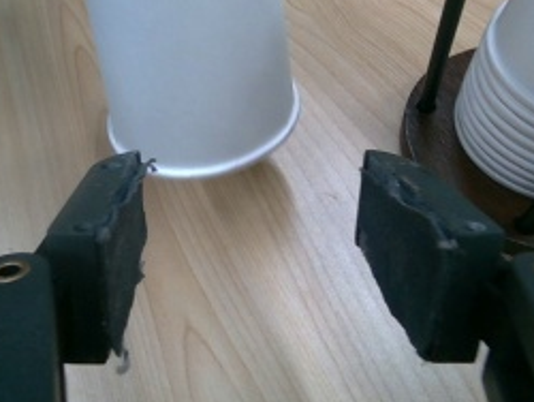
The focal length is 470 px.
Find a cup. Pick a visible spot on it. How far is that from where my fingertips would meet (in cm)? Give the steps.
Where the fingertips would meet: at (251, 189), depth ≈ 11.2 cm
Cup: at (191, 35), depth ≈ 13.0 cm
Forward = object depth - fingertip depth = 13.0 - 11.2 = 1.8 cm
Right of the fingertips ≈ -1.5 cm
Down from the fingertips ≈ -4.2 cm
Distance = √(forward² + right² + down²) = √(1.8² + (-1.5)² + (-4.2)²) = 4.8 cm
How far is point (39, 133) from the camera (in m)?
0.25
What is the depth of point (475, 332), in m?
0.07
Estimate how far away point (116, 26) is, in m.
0.13
